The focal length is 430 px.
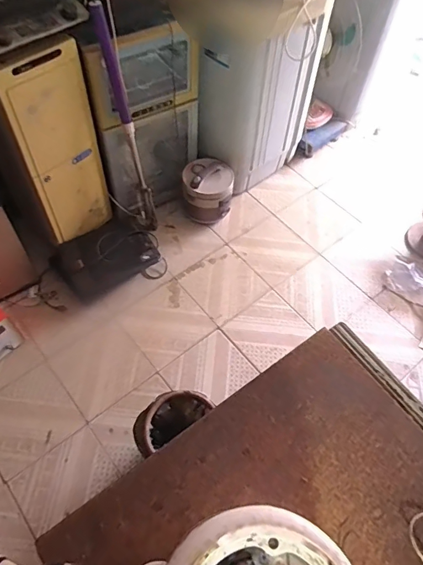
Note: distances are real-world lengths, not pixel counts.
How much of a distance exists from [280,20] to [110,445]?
4.884 feet

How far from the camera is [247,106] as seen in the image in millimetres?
1588

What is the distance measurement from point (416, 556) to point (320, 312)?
112.5 centimetres

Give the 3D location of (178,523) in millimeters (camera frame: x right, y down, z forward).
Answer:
(-49, 357, 630)

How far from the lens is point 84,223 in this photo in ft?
5.48

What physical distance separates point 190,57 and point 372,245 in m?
1.10

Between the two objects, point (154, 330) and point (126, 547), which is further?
point (154, 330)

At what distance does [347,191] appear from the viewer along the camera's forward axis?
2.08 metres

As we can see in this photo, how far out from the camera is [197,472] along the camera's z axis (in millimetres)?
665

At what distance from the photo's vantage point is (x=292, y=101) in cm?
170.2

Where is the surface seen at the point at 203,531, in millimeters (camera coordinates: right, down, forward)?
(-9, 287, 491)

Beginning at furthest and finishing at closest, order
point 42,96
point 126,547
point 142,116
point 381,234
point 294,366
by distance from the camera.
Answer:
point 381,234, point 142,116, point 42,96, point 294,366, point 126,547

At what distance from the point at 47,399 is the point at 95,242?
1.995 ft

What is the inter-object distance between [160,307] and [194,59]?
0.89 m

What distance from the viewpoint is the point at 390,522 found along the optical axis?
64.6cm

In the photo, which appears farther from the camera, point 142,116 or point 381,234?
point 381,234

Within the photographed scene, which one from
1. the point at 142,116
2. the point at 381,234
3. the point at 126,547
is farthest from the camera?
the point at 381,234

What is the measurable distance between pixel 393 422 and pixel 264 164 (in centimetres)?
138.6

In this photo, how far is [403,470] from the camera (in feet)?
2.25

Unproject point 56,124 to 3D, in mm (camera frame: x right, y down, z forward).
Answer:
(-472, -482, 1296)

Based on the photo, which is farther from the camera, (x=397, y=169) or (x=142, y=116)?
(x=397, y=169)

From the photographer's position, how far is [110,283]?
1651 millimetres

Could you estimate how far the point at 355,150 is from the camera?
2.21 m
